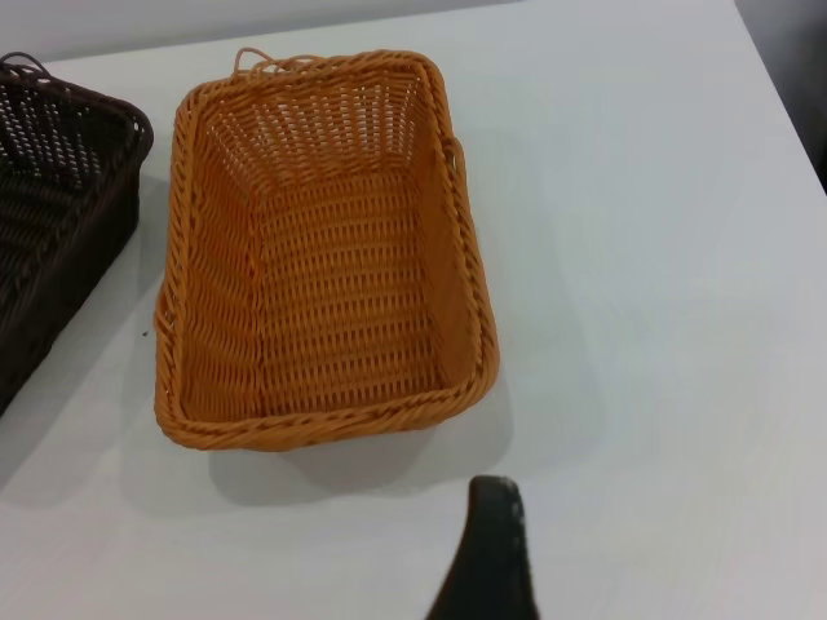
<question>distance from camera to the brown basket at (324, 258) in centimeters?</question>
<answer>59.2</answer>
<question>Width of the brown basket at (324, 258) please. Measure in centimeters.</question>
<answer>19.9</answer>
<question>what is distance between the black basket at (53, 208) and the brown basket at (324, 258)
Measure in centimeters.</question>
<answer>23.7</answer>
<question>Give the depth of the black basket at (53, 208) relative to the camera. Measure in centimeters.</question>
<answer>64.6</answer>
